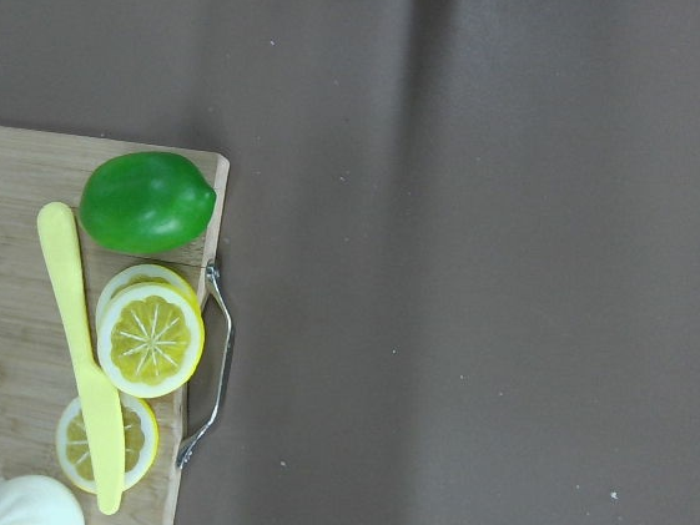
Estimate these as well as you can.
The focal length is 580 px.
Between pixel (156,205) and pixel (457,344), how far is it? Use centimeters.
Around 17.5 centimeters.
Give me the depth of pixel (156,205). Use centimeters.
Looks like 28.2 centimeters.
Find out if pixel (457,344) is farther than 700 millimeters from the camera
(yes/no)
No.
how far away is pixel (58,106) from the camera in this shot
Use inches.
Roughly 14.0 inches from the viewpoint.
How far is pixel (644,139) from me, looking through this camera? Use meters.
Maybe 0.313 meters.
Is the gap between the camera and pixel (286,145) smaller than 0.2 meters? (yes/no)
No.
